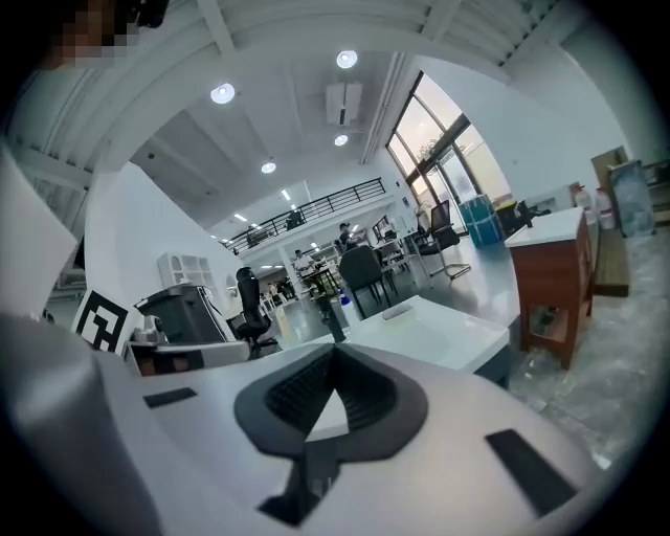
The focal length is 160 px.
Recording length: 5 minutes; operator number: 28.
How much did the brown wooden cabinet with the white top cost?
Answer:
Can't tell from the photo
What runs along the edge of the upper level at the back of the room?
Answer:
A black railing
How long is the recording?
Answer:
5 minutes
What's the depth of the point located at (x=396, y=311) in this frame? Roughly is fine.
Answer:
roughly 0.5 m
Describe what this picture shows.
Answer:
A fisheye view from a gripper shows a bright, white-walled workspace with tables, office chairs, a brown wooden cabinet, a tall window and an upper level at the back.
